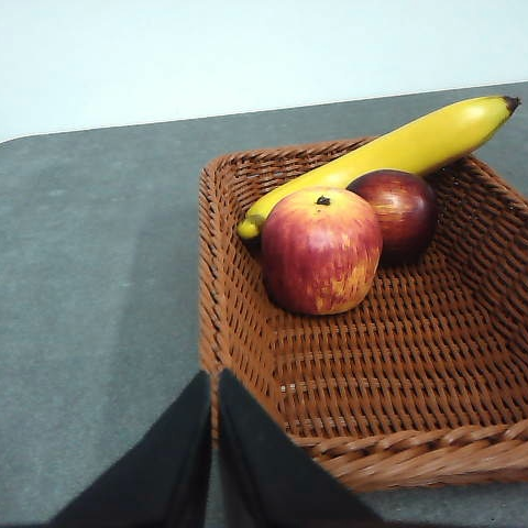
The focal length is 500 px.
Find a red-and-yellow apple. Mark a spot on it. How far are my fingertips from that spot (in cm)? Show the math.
Where the fingertips would meet: at (218, 384), depth: about 12.3 cm
Red-and-yellow apple: at (320, 235), depth: about 26.7 cm
Forward = object depth - fingertip depth = 26.7 - 12.3 = 14.4 cm
Right of the fingertips: about 5.5 cm
Down from the fingertips: about -4.5 cm
Distance = sqrt(forward^2 + right^2 + down^2) = sqrt(14.4^2 + 5.5^2 + (-4.5)^2) = 16.1 cm
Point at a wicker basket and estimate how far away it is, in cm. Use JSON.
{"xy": [425, 385], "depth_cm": 25.5}
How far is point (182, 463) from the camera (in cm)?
8.1
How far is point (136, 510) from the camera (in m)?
0.069
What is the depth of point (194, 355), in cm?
30.0
